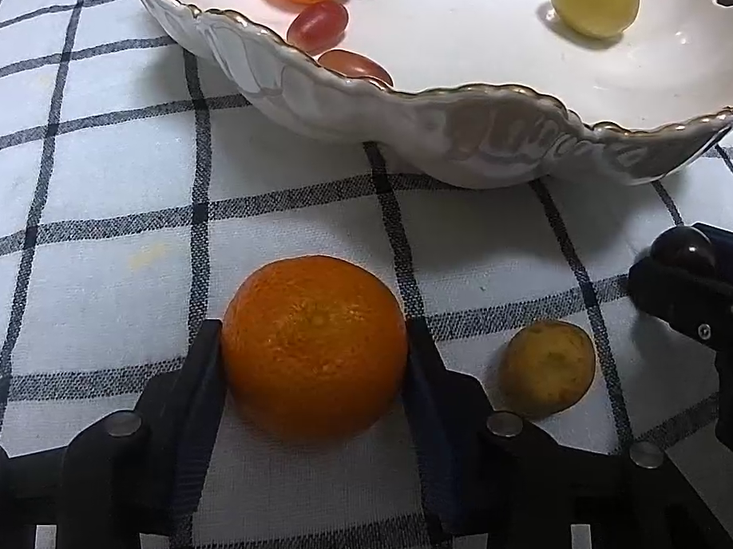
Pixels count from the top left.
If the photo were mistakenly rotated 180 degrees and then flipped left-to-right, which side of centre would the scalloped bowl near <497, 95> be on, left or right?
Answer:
right
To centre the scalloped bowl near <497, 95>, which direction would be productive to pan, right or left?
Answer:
right
